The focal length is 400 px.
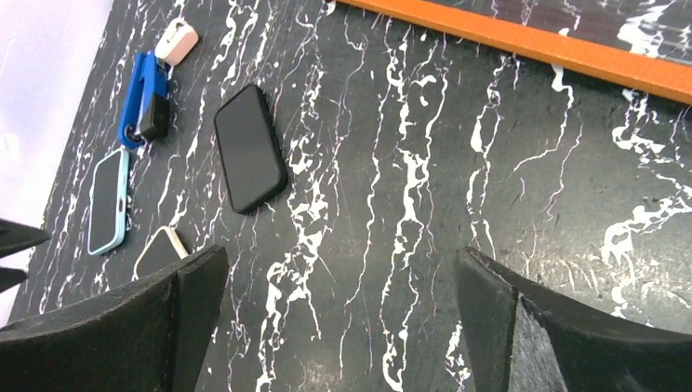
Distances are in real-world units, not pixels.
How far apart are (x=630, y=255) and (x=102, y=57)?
2.865 ft

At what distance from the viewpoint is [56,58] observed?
2.522 feet

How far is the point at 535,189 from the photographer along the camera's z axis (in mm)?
288

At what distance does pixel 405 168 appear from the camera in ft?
1.15

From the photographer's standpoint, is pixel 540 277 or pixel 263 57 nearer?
pixel 540 277

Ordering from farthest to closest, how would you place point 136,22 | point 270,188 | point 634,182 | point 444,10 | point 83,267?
point 136,22 → point 83,267 → point 270,188 → point 444,10 → point 634,182

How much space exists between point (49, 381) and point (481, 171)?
0.972 feet

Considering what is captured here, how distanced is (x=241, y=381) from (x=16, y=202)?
60.1 centimetres

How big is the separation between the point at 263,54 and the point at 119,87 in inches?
13.43

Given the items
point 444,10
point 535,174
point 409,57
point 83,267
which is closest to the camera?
point 535,174

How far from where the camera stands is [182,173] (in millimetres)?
528

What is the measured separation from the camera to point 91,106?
0.74 metres

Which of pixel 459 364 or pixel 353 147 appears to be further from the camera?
pixel 353 147

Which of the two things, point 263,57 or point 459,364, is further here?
point 263,57

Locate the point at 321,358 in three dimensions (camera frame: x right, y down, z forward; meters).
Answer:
(-0.021, 0.140, 0.344)

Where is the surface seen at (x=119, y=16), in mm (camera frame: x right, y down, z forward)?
(-428, -339, 779)

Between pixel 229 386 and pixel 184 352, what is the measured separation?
318mm

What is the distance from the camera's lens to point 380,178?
36.2 cm

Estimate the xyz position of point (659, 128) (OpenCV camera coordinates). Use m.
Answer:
(0.206, -0.044, 0.256)

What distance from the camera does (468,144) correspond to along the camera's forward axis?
1.070ft

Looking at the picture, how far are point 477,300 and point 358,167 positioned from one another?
27.0 cm

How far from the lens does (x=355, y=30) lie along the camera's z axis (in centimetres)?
43.1

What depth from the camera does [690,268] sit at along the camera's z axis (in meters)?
0.23
